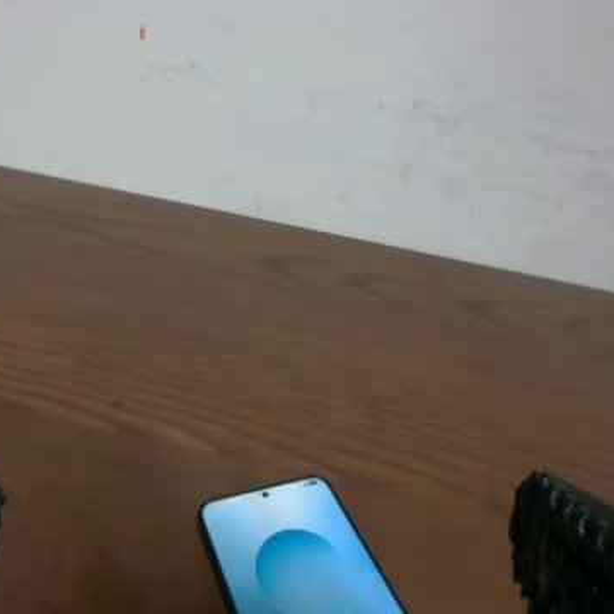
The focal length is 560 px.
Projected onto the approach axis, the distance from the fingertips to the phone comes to 0.11 m.
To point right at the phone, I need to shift 0.02 m to the right and 0.15 m down.
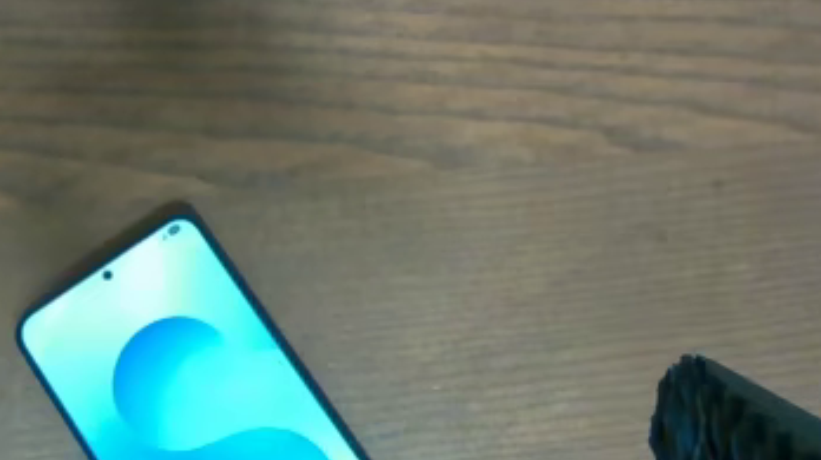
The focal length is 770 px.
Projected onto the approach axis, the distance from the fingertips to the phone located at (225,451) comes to 0.11 m.
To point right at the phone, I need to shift 0.02 m to the left and 0.14 m down.
